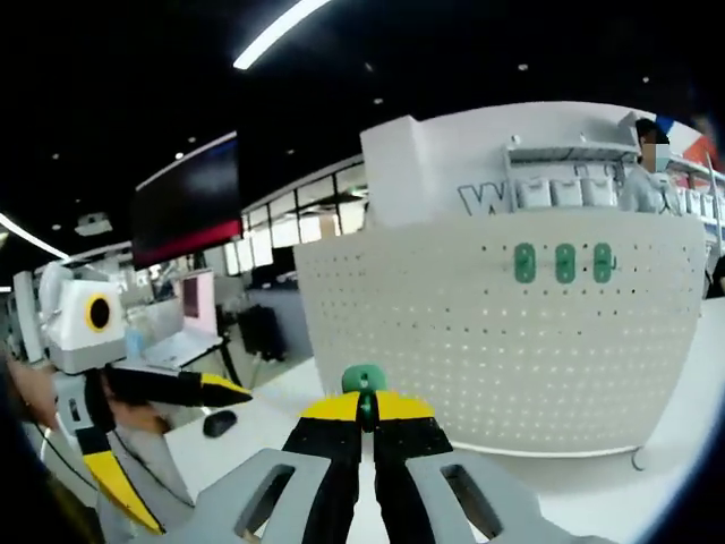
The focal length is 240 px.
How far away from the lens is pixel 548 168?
175.3 centimetres

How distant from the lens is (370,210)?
286.4 centimetres

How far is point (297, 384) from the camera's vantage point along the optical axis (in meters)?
0.607

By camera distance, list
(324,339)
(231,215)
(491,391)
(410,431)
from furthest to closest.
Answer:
1. (231,215)
2. (324,339)
3. (491,391)
4. (410,431)

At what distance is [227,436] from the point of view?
0.379 metres

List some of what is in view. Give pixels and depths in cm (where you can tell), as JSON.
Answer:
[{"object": "white wall", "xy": [453, 159], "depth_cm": 240.9}, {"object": "pegboard", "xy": [487, 340], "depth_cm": 27.4}, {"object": "hook", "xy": [364, 379], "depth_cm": 12.6}, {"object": "mounting plate", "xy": [453, 340], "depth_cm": 30.3}, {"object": "counter", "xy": [680, 431]}]

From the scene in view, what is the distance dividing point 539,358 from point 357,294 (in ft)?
0.947

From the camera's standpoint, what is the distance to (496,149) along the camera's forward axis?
6.854 feet

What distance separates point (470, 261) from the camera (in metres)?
0.270

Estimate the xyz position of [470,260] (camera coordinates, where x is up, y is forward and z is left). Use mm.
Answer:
(25, 269, -125)

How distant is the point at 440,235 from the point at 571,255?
16.7 cm

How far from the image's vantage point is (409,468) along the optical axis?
0.049 meters

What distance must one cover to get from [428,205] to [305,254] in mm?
2382

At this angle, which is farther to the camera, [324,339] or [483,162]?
[483,162]

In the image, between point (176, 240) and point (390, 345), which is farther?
point (176, 240)

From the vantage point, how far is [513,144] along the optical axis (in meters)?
1.541

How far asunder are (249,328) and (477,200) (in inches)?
115.55

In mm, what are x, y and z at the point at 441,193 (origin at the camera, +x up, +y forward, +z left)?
(1030, 2606, -874)
